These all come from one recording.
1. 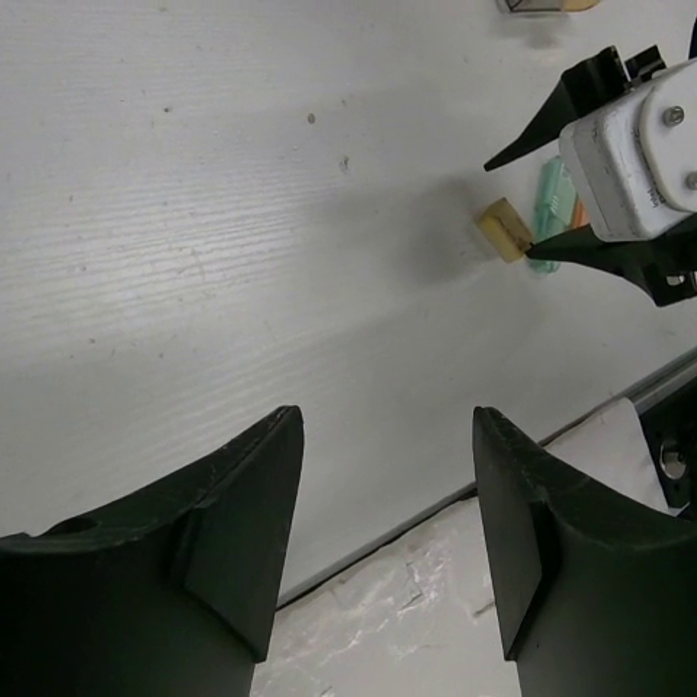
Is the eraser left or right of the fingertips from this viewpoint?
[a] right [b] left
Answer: a
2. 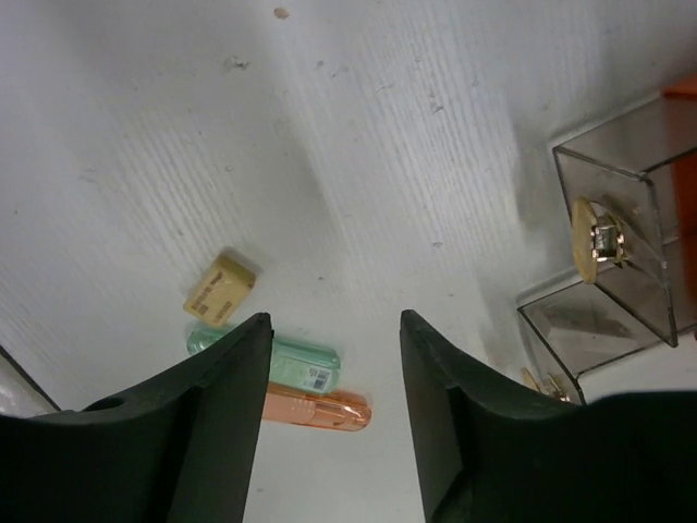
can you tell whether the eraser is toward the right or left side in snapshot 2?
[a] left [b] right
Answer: a
